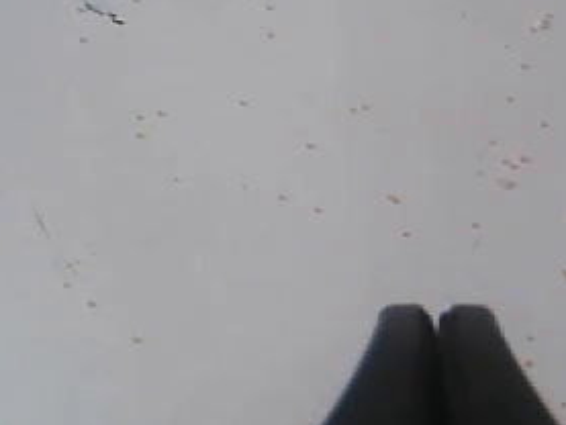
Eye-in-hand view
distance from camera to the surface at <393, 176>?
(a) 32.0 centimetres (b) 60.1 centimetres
(a) 32.0 centimetres
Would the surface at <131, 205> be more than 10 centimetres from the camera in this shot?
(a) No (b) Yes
(b) Yes
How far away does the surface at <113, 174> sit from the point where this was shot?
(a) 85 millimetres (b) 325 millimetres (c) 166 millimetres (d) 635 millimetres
(b) 325 millimetres
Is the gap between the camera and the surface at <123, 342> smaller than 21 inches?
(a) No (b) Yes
(b) Yes
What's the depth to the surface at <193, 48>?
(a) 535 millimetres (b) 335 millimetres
(b) 335 millimetres
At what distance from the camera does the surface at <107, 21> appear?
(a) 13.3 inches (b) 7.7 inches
(a) 13.3 inches
